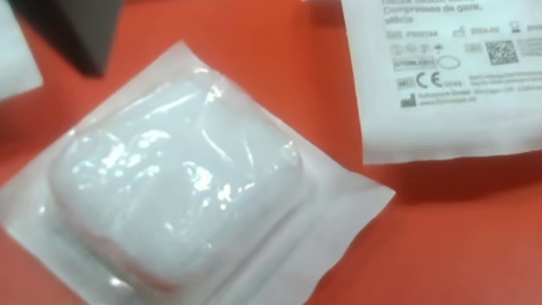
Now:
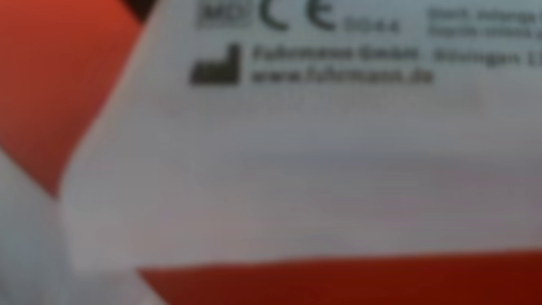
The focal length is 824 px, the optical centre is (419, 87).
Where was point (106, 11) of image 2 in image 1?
[304, 64]
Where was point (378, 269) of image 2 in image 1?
[436, 167]
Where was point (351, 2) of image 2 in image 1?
[444, 76]
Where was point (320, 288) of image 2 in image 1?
[416, 174]
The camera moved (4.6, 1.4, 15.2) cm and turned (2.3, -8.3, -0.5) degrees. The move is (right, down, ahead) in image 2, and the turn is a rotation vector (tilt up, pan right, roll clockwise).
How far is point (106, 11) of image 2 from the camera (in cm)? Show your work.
Match in image 1: (304, 64)
Lens distortion: small
With the camera's turn undone = (304, 64) rotated by (-2.3, 8.3, 0.5) degrees = (424, 97)
Parallax in x = 424 - 106 = 318 px
Pixels from centre = 424 - 419 = 5 px
Depth = (focal length * move right - pixels from centre * move ahead) / parallax = (824 * 4.6 - 5 * 15.2) / 318 = (3790.4 - 76) / 318 = 3714.4 / 318 = 11.7 cm
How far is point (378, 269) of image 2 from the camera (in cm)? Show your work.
Match in image 1: (436, 167)
Lens distortion: small
With the camera's turn undone = (436, 167) rotated by (-2.3, 8.3, 0.5) degrees = (556, 203)
Parallax in x = 556 - 378 = 178 px
Pixels from centre = 556 - 419 = 137 px
Depth = (focal length * move right - pixels from centre * move ahead) / parallax = (824 * 4.6 - 137 * 15.2) / 178 = (3790.4 - 2082.4) / 178 = 1708 / 178 = 9.6 cm
